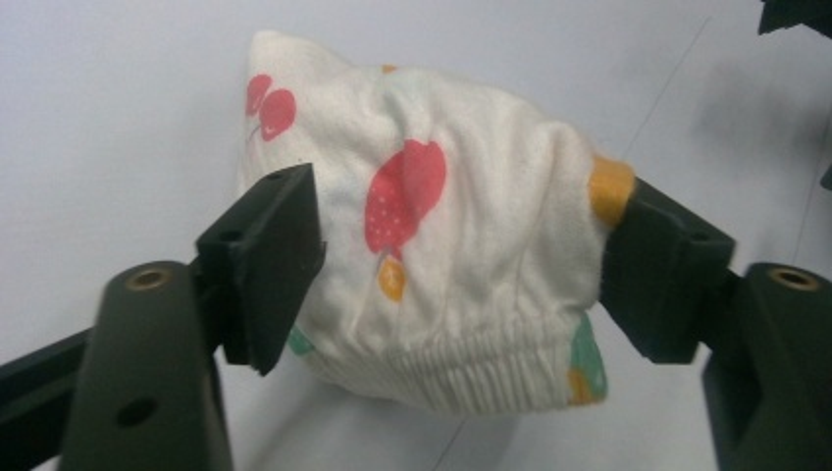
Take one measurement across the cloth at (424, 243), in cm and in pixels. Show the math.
True size ≈ 8.2 cm
Endpoints: (404, 402), (447, 77)
Apparent size = √((447 - 404)² + (402 - 77)²) = 328 px
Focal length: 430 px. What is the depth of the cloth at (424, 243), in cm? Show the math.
Depth = focal length × true size / apparent size = 430 × 8.2 / 328 = 10.7 cm
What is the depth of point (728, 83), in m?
0.259
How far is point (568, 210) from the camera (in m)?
0.092
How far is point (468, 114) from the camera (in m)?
0.103
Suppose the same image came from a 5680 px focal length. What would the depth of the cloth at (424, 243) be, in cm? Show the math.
Depth = focal length × true size / apparent size = 5680 × 8.2 / 328 = 142.0 cm
